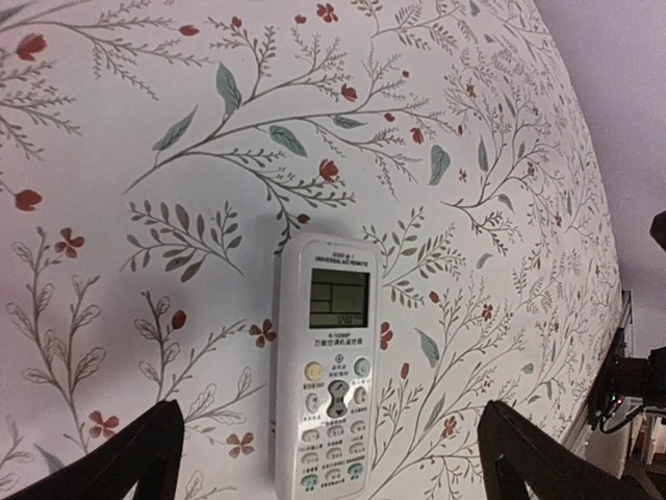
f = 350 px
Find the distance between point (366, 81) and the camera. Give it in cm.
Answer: 20.4 cm.
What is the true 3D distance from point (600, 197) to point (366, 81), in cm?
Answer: 48.7 cm.
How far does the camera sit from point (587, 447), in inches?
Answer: 14.8 in.
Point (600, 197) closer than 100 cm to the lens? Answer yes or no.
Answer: Yes.
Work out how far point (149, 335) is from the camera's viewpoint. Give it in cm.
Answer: 12.9 cm.
